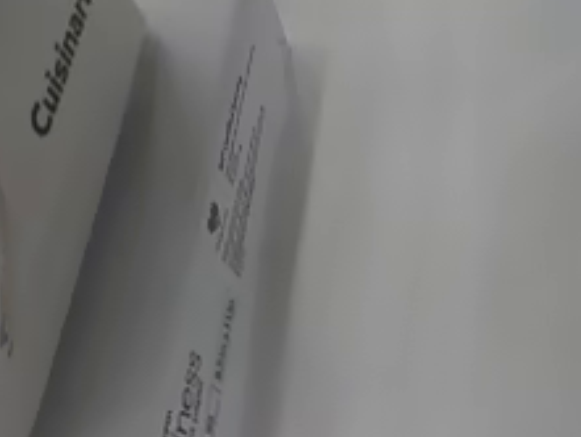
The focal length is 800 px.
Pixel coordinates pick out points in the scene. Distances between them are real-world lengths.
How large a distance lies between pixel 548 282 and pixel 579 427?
41 mm

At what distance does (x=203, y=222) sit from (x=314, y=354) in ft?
0.187

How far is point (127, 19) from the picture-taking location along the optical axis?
0.727 ft

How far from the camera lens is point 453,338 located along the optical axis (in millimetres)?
229

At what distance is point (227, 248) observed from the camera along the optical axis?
0.223 metres

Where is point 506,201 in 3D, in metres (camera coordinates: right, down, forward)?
(0.066, -0.005, 0.246)

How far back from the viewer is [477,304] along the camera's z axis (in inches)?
9.16

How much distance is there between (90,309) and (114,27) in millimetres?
76

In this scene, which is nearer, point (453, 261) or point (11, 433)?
point (11, 433)

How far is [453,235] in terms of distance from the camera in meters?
0.245

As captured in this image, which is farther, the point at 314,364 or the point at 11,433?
the point at 314,364

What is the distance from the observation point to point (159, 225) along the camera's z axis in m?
0.206

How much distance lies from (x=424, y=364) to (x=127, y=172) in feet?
0.325

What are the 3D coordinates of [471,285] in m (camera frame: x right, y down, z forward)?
(0.053, 0.020, 0.236)

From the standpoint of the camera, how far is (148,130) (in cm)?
22.1

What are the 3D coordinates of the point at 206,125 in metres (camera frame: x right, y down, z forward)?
(-0.023, -0.026, 0.219)

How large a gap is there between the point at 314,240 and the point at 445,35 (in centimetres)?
8.9

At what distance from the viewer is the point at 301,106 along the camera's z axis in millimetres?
282

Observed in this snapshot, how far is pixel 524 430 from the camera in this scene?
21.3 centimetres

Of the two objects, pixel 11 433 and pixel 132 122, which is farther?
pixel 132 122

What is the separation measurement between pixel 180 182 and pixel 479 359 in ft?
0.316
